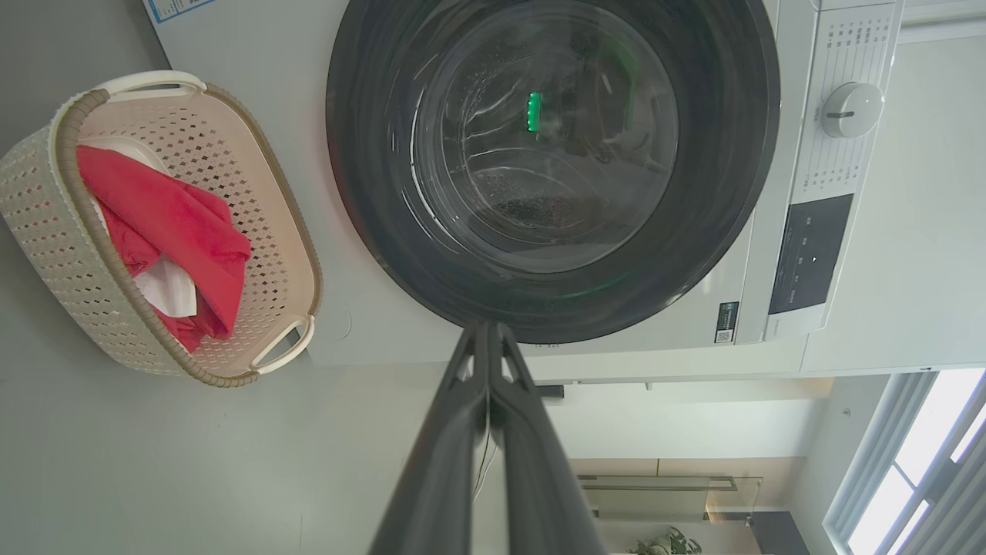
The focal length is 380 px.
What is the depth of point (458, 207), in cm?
47.4
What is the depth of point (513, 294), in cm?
47.8
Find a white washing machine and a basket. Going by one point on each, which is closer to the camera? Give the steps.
White washing machine: pixel (573, 164), depth ≈ 44.8 cm
Basket: pixel (182, 128), depth ≈ 38.8 cm
Depths: 38.8 < 44.8
Closer to the camera: basket
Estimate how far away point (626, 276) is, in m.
0.450
